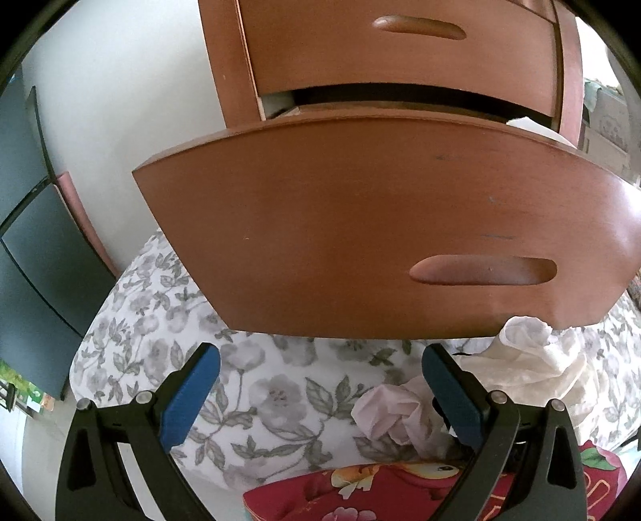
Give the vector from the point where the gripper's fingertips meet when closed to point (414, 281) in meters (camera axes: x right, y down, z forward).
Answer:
(0.048, -0.032, -0.014)

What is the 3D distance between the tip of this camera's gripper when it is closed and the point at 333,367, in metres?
0.15

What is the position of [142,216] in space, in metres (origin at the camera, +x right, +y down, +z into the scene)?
(-0.796, -0.266, 0.874)

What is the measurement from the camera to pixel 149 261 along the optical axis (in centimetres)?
46.7

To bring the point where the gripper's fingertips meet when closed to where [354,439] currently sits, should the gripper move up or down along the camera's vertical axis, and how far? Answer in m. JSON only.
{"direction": "down", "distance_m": 0.131}

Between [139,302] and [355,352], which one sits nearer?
[355,352]

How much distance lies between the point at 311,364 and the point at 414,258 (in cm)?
20.7

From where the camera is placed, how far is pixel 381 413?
0.652 feet

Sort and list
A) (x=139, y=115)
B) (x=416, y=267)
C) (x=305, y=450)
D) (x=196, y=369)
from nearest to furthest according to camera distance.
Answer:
(x=196, y=369)
(x=416, y=267)
(x=305, y=450)
(x=139, y=115)

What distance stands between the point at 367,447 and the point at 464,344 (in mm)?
168

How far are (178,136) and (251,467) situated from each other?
0.85 m

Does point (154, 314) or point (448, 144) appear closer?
point (448, 144)

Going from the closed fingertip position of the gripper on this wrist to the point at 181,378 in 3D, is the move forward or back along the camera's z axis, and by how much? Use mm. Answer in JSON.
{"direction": "back", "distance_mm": 53}

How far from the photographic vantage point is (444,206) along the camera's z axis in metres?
0.08

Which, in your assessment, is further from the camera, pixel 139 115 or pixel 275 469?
pixel 139 115

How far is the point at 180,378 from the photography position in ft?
0.25

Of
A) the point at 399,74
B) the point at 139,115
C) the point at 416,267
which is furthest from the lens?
the point at 139,115

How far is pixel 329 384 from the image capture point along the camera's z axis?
0.25 meters

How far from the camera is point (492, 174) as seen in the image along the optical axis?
0.07m

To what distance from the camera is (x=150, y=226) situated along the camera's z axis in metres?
0.91

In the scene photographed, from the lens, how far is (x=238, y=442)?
213 mm

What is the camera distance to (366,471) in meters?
0.12

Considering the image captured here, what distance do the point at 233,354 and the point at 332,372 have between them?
0.426ft

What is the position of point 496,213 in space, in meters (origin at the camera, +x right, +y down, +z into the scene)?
(0.072, -0.025, 0.079)

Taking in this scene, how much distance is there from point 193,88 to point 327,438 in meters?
0.83

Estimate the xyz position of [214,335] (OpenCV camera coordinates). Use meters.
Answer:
(-0.147, 0.084, 0.315)

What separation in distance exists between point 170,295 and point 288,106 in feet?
1.20
